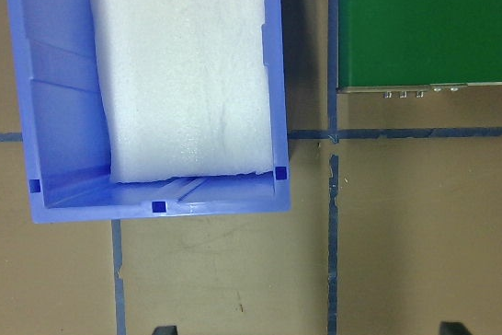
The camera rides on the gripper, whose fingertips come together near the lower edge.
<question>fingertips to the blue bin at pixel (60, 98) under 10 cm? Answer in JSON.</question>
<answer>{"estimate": false}</answer>
